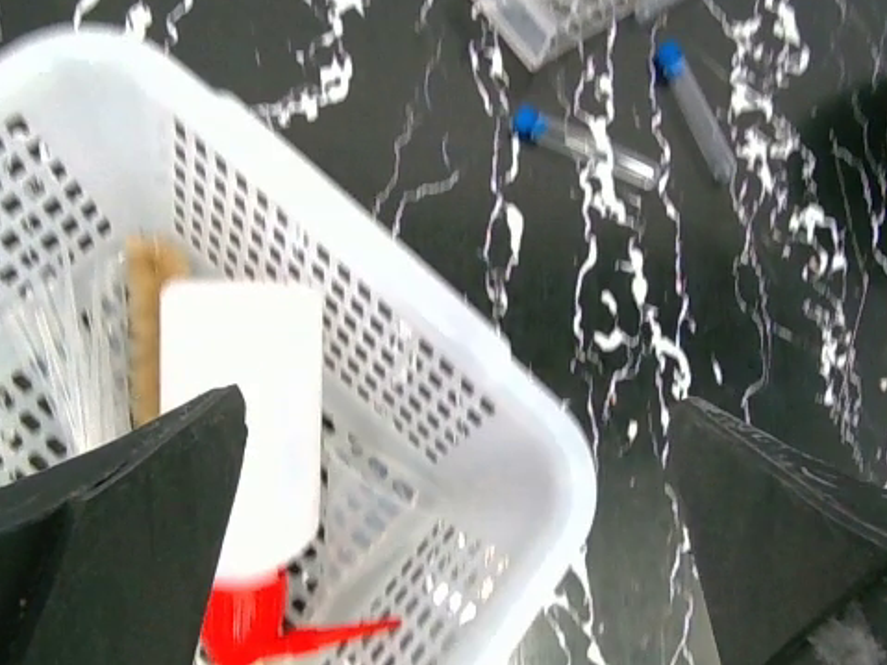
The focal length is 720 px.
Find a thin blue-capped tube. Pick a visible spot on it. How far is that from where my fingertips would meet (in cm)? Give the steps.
Where the fingertips would meet: pixel (460, 410), depth ≈ 14.9 cm
Thin blue-capped tube: pixel (674, 69), depth ≈ 42.3 cm
Forward = object depth - fingertip depth = 42.3 - 14.9 = 27.4 cm
Right of the fingertips ≈ 12.3 cm
Down from the fingertips ≈ -16.5 cm
Straight-line distance = √(forward² + right² + down²) = √(27.4² + 12.3² + (-16.5)²) = 34.3 cm
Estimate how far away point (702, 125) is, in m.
0.418
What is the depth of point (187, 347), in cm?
25.4
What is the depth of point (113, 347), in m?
0.327
